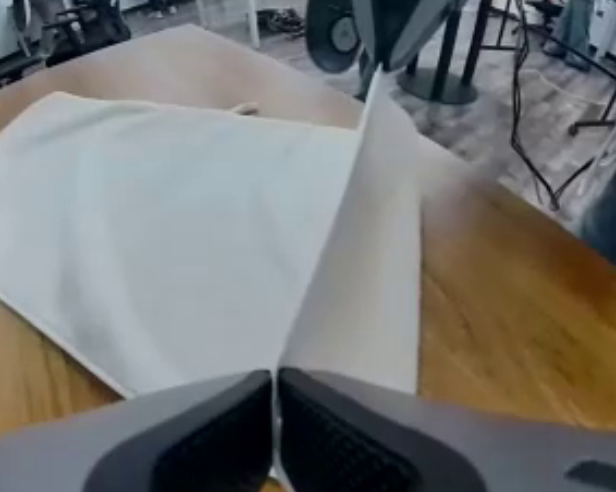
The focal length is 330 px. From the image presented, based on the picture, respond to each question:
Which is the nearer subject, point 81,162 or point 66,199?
point 66,199

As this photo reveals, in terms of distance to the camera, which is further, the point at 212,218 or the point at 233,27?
the point at 233,27

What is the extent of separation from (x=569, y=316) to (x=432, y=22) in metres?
0.254

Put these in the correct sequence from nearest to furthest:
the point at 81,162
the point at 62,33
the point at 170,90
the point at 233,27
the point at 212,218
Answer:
1. the point at 212,218
2. the point at 81,162
3. the point at 170,90
4. the point at 62,33
5. the point at 233,27

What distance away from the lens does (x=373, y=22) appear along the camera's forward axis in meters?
0.245

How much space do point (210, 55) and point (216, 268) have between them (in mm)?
469

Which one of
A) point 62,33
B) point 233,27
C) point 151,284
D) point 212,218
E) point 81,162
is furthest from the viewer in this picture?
point 233,27

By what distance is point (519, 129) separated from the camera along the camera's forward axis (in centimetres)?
174.0

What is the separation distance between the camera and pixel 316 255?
0.239m

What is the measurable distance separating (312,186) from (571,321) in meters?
0.234

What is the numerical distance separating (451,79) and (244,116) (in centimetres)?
222.6

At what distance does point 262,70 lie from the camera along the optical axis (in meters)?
0.464

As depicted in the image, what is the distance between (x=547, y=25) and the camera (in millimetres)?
2793

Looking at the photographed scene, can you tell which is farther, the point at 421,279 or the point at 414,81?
the point at 414,81

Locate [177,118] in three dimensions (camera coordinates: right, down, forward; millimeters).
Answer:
(-159, -155, 361)

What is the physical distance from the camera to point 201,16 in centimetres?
302.1

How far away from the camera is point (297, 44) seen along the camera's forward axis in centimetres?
251.4

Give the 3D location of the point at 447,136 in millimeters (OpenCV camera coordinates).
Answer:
(764, -581, 1662)

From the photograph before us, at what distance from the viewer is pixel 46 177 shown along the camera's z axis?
29.0 cm

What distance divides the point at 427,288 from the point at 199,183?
0.693 ft

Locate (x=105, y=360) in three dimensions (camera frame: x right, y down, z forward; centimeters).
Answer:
(-12.5, 7.5, 18.0)

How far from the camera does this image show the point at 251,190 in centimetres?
28.1

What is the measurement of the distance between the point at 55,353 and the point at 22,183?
230mm
